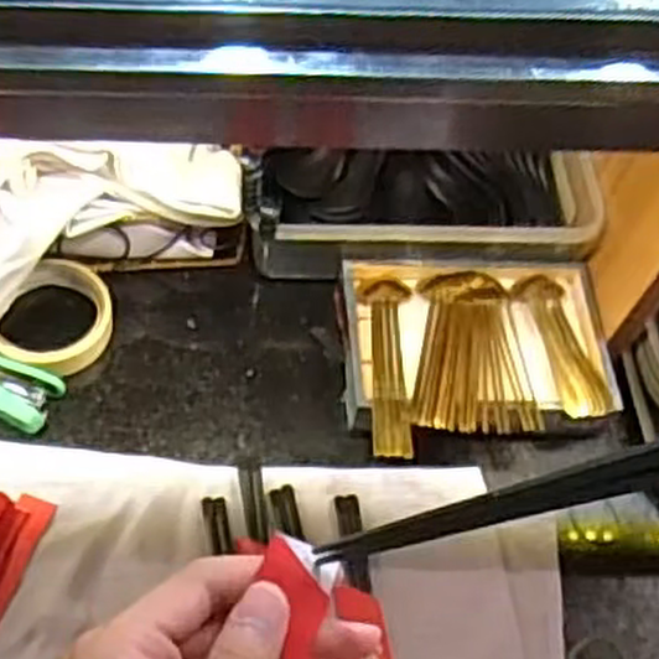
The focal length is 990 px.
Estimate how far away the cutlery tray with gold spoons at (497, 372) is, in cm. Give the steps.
Edge pixels: (344, 371), (613, 371)
Real size ≈ 18.4 cm
Size in pixels = 613 - 344 = 269 px
Distance = focal length × real size / size in pixels = 990 × 18.4 / 269 = 67.7 cm
